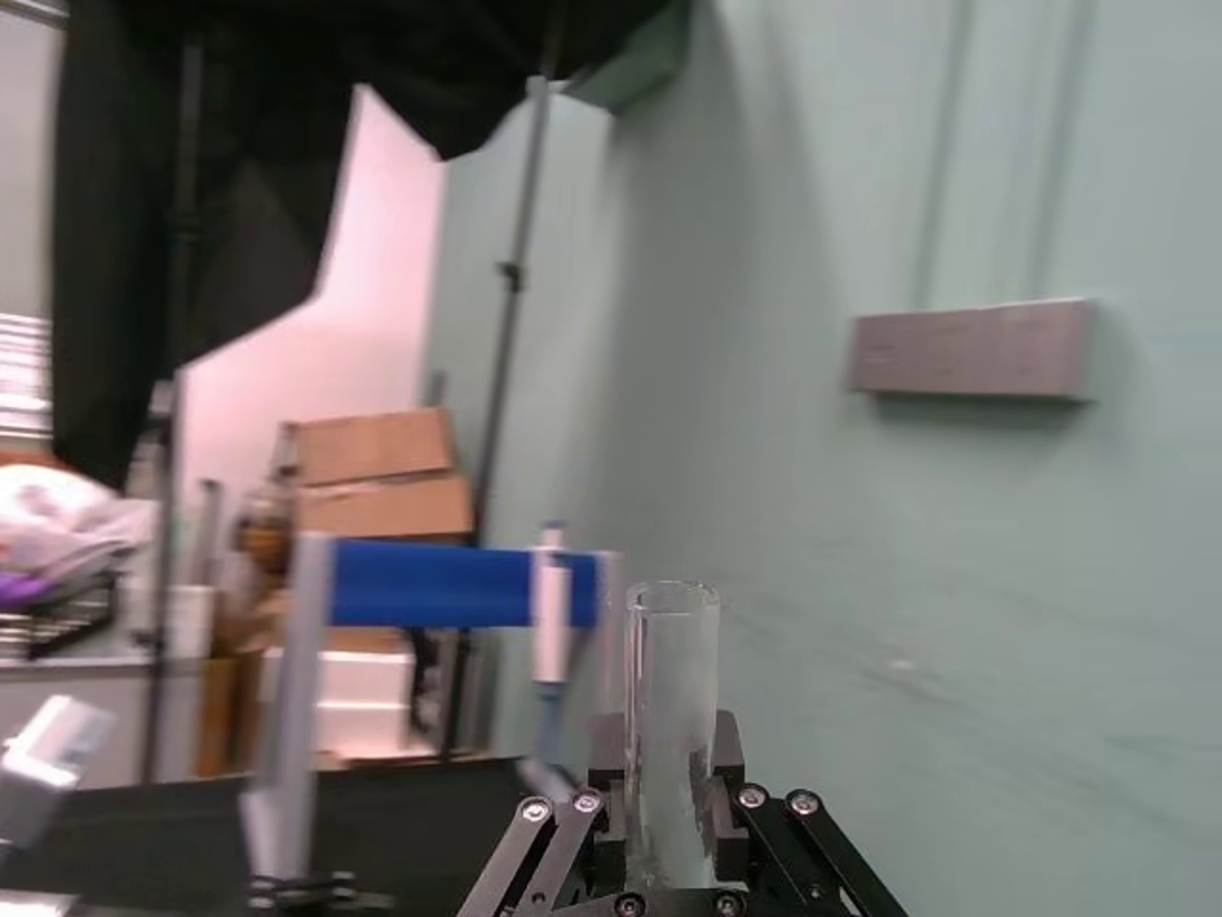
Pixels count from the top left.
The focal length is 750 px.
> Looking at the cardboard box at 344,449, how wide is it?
My estimate is 14.8cm.
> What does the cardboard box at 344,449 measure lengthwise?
35.8cm or so.
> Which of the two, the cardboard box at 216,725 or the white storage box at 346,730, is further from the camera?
That would be the cardboard box.
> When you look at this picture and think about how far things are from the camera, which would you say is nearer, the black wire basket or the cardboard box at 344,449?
Closer: the black wire basket
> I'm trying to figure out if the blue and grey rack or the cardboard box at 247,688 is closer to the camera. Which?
Looks like the blue and grey rack.
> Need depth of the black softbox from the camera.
Depth: 107.6cm.
